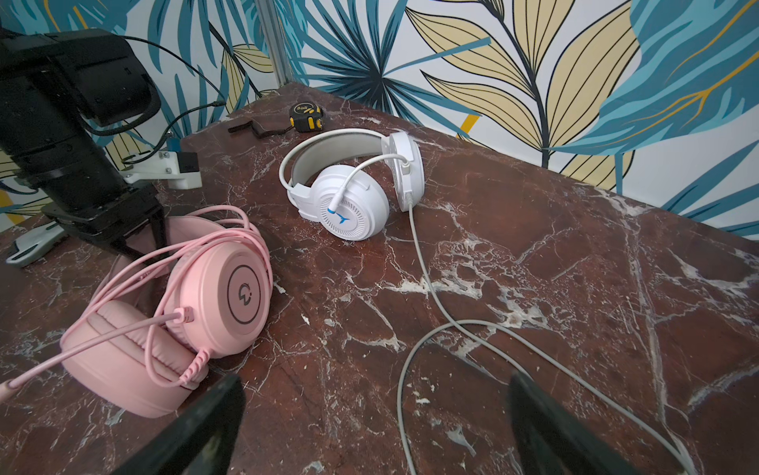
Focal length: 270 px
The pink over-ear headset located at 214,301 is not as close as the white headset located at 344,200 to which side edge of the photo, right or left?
Right
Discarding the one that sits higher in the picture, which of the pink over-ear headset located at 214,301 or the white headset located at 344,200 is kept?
The pink over-ear headset
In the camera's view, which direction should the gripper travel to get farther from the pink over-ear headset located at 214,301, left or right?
Right
